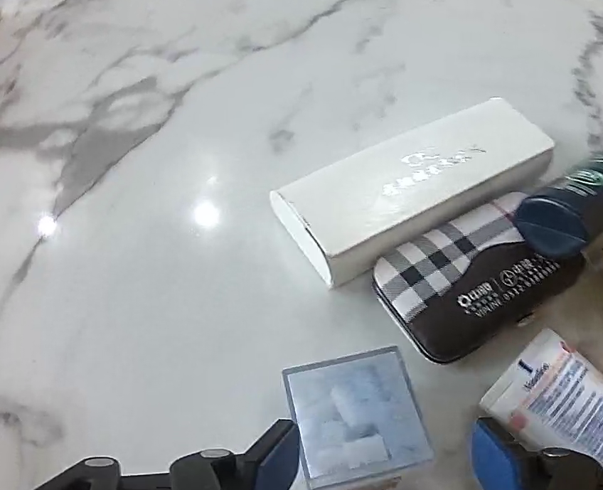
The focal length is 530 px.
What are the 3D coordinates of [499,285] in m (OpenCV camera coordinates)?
(0.090, 0.018, 0.232)

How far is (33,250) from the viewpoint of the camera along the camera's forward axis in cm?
27.8

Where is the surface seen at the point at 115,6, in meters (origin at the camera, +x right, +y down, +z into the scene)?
(-0.176, -0.219, 0.434)

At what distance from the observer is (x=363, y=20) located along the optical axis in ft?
1.317

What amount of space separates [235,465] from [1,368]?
0.197m

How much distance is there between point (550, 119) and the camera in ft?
1.097

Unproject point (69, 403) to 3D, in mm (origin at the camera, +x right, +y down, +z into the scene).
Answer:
(-112, 71, 227)

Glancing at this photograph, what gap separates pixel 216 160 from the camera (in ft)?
1.019

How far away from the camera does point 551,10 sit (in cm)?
43.1

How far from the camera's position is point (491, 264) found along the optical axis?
0.237 m

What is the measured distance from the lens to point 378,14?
1.334ft

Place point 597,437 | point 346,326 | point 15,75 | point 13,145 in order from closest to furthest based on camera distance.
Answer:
1. point 597,437
2. point 346,326
3. point 13,145
4. point 15,75

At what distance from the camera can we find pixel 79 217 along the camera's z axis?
29.0cm

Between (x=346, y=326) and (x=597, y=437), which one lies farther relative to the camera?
(x=346, y=326)

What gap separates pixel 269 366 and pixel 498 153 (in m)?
0.163

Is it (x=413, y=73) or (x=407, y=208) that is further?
(x=413, y=73)

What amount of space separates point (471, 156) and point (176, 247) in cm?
16.1

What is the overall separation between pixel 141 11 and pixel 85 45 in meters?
0.061

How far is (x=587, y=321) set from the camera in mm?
243

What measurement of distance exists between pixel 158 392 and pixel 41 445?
0.213ft

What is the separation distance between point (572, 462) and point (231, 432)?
0.161m

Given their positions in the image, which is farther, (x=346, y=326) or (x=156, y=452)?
(x=346, y=326)

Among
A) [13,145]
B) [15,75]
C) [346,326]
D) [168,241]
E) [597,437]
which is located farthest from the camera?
[15,75]
